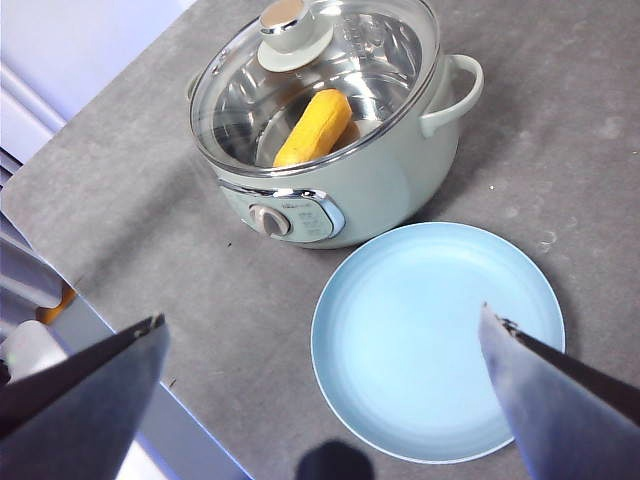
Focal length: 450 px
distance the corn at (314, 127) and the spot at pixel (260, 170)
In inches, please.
4.0

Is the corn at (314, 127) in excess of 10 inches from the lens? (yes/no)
Yes

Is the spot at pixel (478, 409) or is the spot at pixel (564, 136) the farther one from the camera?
spot at pixel (564, 136)

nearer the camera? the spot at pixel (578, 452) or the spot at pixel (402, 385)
spot at pixel (578, 452)

